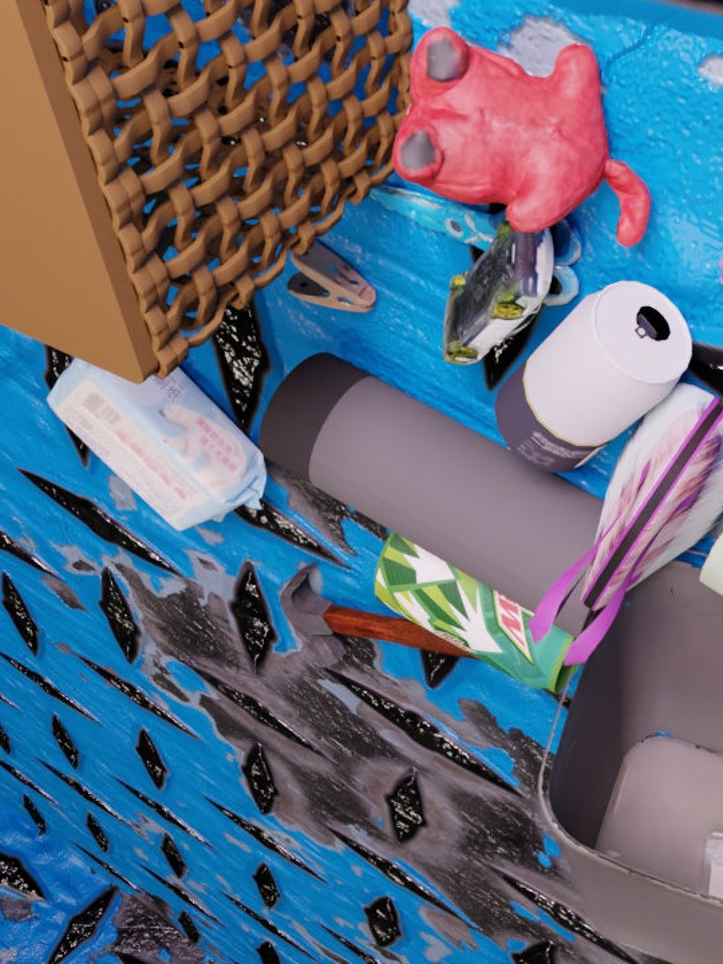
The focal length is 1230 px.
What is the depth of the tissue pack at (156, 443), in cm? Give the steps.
Opposite edges: (77, 358), (230, 511)
Actual span across the line of sight: about 17.0 cm
Span in the image = sqrt((230 - 77)^2 + (511 - 358)^2) = 216 px
Distance from the camera = focal length * actual span / span in the image = 1230 * 17.0 / 216 = 96.8 cm
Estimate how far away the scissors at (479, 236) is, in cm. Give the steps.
Opposite edges: (385, 184), (574, 299)
Actual span across the line of sight: about 12.0 cm
Span in the image = sqrt((574 - 385)^2 + (299 - 184)^2) = 221 px
Distance from the camera = focal length * actual span / span in the image = 1230 * 12.0 / 221 = 66.8 cm
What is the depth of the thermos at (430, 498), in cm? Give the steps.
Opposite edges: (275, 391), (575, 560)
Actual span across the line of sight: about 21.9 cm
Span in the image = sqrt((575 - 275)^2 + (560 - 391)^2) = 344 px
Distance from the camera = focal length * actual span / span in the image = 1230 * 21.9 / 344 = 78.3 cm
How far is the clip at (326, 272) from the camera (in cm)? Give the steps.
Opposite edges: (291, 256), (367, 311)
Actual span across the line of sight: about 5.8 cm
Span in the image = sqrt((367 - 291)^2 + (311 - 256)^2) = 94 px
Distance from the camera = focal length * actual span / span in the image = 1230 * 5.8 / 94 = 75.9 cm
